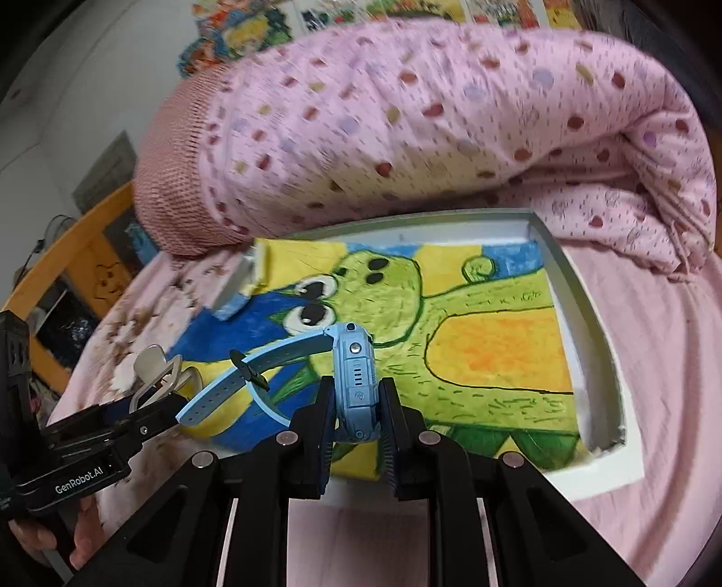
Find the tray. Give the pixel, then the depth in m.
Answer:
(587, 316), 0.154 m

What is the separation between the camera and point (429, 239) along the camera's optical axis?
11.44 inches

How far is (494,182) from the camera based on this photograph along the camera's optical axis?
23.7 cm

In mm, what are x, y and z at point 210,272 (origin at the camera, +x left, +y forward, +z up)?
(238, 407, 68)

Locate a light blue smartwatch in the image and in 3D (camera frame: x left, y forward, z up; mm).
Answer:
(354, 361), at (1, 113, -19)

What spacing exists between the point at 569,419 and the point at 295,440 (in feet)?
0.563

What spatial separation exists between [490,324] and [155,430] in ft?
0.821

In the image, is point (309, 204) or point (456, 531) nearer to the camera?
point (456, 531)

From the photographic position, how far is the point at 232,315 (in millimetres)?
296

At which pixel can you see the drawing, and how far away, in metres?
(497, 352), 0.190 metres

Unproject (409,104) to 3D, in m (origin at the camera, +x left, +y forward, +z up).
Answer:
(-0.047, 0.189, 0.184)

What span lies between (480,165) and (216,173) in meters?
0.313

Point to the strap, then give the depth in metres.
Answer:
(253, 366), 0.136 metres

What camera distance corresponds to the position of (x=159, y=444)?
0.664 ft

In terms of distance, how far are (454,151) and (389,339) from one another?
0.574 ft

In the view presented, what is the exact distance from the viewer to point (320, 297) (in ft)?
0.942

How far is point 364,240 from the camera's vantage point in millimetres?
312

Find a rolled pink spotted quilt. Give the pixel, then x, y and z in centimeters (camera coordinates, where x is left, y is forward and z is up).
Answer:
[429, 136], at (-6.3, 19.7, 15.3)

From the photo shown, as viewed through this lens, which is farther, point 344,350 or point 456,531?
point 344,350

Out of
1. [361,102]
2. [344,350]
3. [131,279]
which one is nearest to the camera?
[344,350]

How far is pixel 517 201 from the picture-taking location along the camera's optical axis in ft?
0.880

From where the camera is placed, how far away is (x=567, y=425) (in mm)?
131
